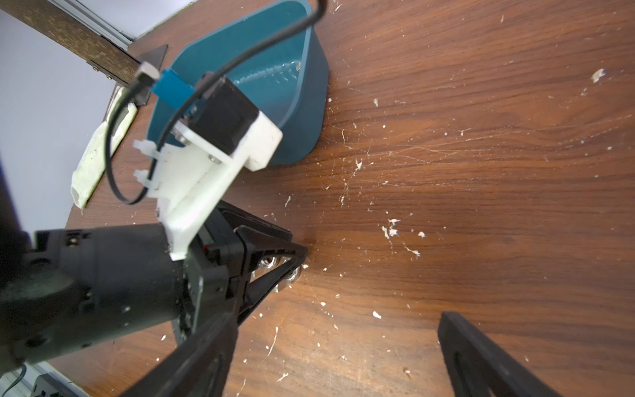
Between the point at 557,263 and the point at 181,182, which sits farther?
the point at 557,263

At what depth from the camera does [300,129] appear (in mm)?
215

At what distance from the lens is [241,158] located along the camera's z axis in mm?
126

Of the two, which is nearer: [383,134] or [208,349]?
[208,349]

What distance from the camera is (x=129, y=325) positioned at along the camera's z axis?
114 mm

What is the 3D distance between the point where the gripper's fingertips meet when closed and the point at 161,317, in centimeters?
9.8

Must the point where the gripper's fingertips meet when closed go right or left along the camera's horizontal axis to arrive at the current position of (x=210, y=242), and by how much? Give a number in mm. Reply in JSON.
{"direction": "left", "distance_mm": 65}

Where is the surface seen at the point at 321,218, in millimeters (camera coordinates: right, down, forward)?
(-6, 18, 232)

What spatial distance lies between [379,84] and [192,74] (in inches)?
11.03

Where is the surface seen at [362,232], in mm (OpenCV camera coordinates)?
(34, 29, 210)

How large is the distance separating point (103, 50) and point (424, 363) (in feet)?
2.366

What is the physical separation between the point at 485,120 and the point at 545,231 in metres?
0.092

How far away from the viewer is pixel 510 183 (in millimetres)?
170

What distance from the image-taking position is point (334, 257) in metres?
0.215

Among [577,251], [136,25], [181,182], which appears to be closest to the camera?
[181,182]

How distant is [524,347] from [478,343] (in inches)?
4.56

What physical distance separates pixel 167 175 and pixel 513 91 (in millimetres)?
259

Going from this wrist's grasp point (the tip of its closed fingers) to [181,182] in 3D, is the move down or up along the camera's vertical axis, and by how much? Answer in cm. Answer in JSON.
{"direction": "up", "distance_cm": 5.9}

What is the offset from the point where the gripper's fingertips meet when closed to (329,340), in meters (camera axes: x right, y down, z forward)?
(0.001, 0.066, 0.102)

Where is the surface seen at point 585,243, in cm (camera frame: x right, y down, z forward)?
(16.8, 2.7, 14.4)

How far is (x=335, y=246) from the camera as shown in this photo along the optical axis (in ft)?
0.713

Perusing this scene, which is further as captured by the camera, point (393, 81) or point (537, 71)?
point (393, 81)

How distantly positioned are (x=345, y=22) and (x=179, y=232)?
0.308 meters

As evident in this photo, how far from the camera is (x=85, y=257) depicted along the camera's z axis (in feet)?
0.326

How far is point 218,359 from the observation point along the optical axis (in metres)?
0.079

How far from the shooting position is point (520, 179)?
6.61 inches

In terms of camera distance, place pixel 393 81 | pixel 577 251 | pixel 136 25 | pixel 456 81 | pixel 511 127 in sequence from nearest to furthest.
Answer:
pixel 577 251 < pixel 511 127 < pixel 456 81 < pixel 393 81 < pixel 136 25
